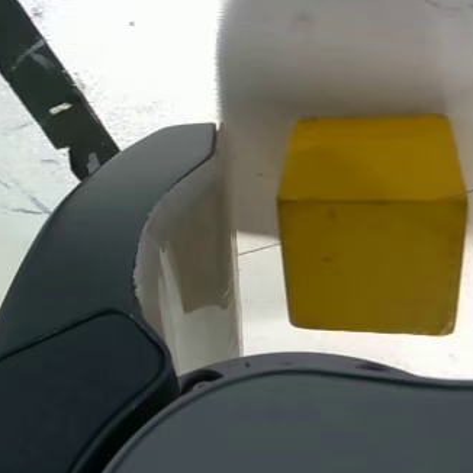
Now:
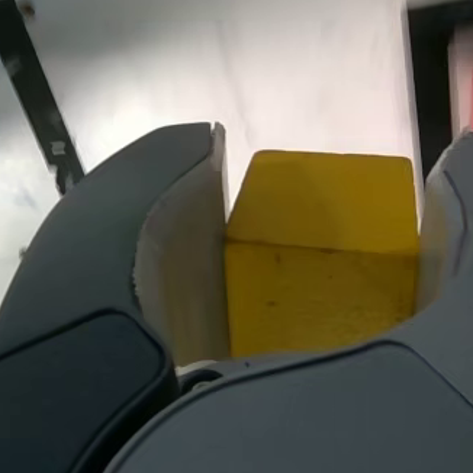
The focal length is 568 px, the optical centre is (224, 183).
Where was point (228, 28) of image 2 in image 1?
out of view
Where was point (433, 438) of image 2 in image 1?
on the gripper
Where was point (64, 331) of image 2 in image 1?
on the gripper
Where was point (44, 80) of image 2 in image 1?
out of view
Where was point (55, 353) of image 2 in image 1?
on the gripper
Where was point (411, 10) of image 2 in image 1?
out of view
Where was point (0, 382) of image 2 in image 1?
on the gripper
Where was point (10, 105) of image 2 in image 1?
out of view
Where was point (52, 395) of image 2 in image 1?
on the gripper
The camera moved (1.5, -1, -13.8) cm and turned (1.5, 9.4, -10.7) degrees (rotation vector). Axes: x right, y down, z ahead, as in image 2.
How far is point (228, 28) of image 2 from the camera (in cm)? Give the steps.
Same point in image 1: out of view, so can't triangulate
Estimated depth ≈ 25.5 cm
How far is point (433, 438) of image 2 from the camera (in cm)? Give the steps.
Same point in image 1: it moves with the camera, so can't triangulate
Estimated depth ≈ 5.3 cm
